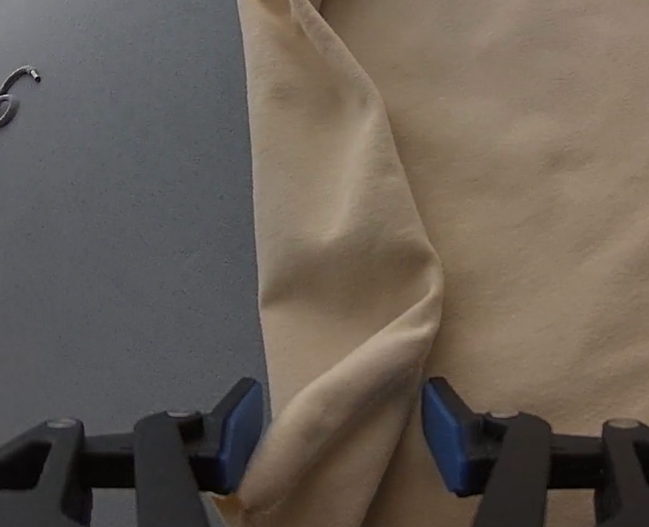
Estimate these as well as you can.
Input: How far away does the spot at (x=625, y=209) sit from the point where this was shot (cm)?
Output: 15.9 centimetres
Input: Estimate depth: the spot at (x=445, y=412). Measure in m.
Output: 0.107 metres
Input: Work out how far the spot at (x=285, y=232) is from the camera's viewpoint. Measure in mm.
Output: 188 millimetres
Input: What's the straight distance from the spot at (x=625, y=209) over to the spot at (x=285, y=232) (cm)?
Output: 11.5 centimetres
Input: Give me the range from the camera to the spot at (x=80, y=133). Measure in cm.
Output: 32.2 centimetres
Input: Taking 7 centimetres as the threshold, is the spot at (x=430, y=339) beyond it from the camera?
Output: Yes
